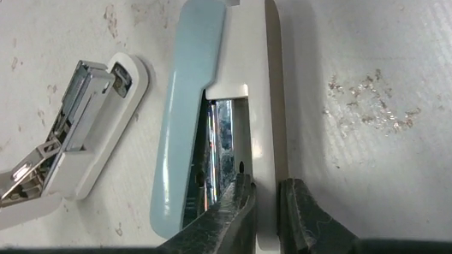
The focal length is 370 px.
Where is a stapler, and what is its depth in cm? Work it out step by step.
Location: (224, 127)
Opposite edges: (164, 107), (284, 124)
Span in the image = √((284 − 164)² + (124 − 107)²) = 121 px
Real span ≈ 4.9 cm
Distance from the camera = focal length × real span / span in the image = 370 × 4.9 / 121 = 15.0 cm
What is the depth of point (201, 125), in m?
0.15
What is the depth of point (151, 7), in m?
0.21
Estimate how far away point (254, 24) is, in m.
0.14
